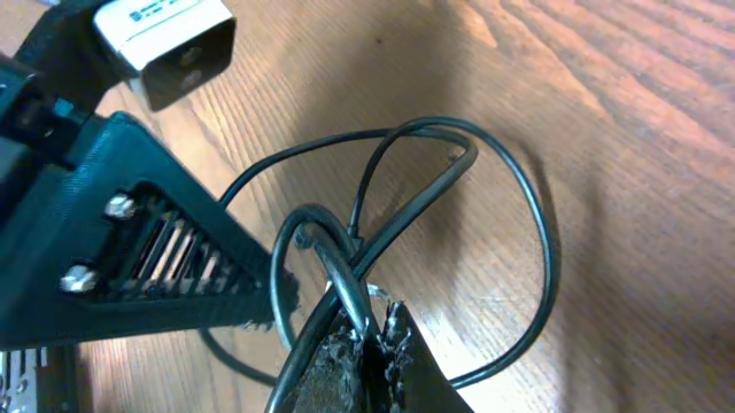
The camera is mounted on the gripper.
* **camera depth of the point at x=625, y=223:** 6.2 in
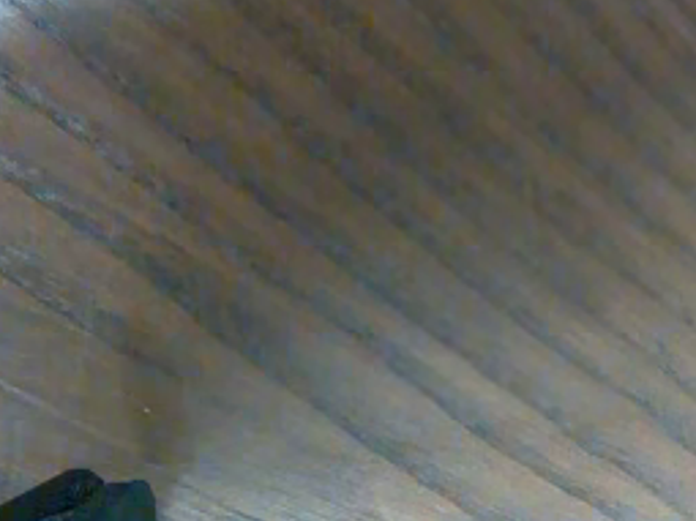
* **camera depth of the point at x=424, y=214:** 4.1 in
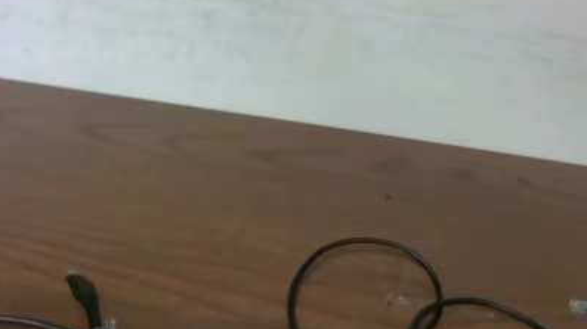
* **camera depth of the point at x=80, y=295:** 12.9 in
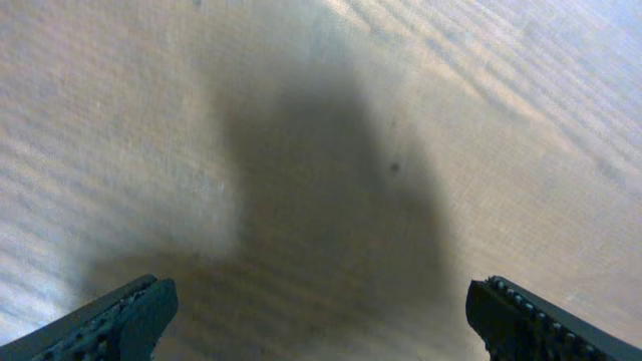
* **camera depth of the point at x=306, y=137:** 5.6 in
